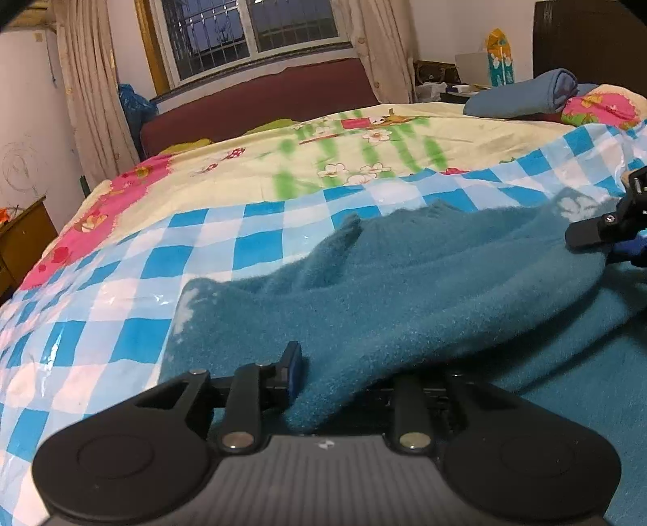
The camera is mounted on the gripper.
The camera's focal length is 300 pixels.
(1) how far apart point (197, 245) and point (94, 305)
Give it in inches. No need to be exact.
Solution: 6
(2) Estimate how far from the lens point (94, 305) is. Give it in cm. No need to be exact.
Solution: 26
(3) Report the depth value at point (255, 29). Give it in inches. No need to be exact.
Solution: 59
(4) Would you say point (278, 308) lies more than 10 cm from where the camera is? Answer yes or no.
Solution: yes
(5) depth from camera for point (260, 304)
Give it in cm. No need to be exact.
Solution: 20
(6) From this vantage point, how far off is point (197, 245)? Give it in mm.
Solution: 332
